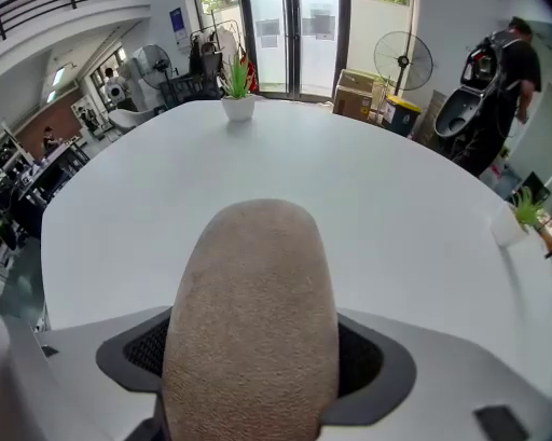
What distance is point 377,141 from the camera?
29.6cm

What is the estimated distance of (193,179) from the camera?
0.710ft

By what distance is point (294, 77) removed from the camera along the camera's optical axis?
7.608 ft

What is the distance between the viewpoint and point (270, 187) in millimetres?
206

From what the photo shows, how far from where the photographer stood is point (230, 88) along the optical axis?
26.5cm

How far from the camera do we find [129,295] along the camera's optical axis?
0.120 m

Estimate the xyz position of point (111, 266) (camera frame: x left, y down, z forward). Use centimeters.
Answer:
(19.8, 5.6, 13.4)

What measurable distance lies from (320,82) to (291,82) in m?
0.498

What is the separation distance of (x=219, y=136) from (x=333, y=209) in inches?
10.02

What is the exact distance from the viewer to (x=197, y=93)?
192.7 cm

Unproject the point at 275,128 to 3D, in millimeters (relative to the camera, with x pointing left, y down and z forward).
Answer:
(-3, -184, 304)

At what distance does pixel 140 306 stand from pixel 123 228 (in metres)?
0.119

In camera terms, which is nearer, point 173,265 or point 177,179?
point 173,265

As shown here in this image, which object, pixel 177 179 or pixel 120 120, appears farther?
pixel 120 120

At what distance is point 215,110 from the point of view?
1.255 feet

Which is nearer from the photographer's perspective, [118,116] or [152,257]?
[152,257]

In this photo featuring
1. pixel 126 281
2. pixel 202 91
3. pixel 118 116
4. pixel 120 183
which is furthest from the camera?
pixel 202 91

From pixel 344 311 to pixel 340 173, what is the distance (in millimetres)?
180

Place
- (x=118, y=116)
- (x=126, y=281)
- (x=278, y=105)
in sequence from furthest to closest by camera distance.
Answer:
(x=118, y=116) → (x=278, y=105) → (x=126, y=281)

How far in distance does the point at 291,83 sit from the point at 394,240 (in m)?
3.315

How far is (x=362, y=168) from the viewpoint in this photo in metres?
0.236

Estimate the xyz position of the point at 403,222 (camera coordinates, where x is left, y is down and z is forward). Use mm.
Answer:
(-160, 1, 181)

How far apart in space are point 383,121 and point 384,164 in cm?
226.6
